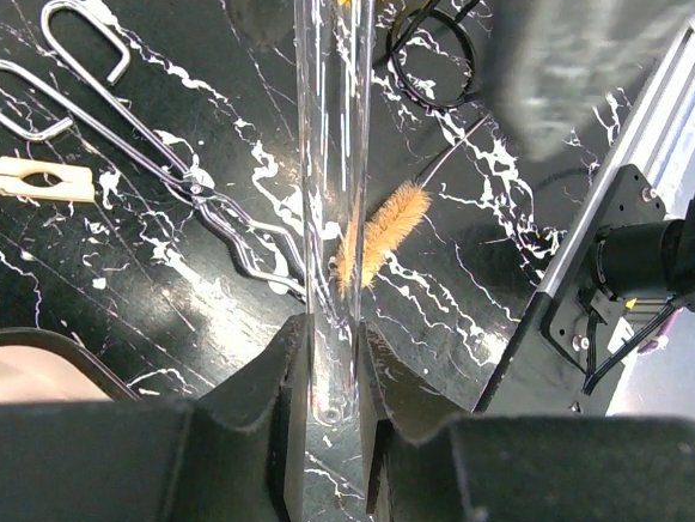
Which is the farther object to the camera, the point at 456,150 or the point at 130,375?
the point at 456,150

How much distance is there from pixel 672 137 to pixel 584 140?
0.458 ft

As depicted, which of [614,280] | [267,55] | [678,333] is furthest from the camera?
[678,333]

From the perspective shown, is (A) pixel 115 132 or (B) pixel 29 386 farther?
(A) pixel 115 132

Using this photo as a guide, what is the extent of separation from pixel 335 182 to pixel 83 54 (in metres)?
0.22

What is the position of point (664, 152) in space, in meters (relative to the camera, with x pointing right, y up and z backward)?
(0.328, 0.112, -0.484)

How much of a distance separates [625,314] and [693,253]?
0.406ft

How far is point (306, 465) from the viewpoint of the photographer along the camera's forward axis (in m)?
0.29

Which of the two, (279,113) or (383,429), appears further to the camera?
(279,113)

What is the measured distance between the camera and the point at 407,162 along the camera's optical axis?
0.34 m

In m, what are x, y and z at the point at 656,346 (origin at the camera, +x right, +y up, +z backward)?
(0.298, -0.083, -0.447)

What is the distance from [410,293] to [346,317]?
0.699 ft

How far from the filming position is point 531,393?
1.225 feet

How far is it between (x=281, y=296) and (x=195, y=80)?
14.0cm

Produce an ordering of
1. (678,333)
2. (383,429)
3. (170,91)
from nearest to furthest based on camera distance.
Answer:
(383,429) → (170,91) → (678,333)

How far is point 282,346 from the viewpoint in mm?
115

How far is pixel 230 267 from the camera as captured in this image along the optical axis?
27.9cm

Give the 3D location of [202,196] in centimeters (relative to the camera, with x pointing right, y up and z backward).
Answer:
(-8.5, 3.8, -27.5)

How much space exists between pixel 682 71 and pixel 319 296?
1.909 ft

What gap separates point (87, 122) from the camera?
0.812 feet

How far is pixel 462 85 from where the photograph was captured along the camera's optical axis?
1.221ft

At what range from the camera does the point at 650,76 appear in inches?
19.23

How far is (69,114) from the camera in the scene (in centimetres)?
24.8
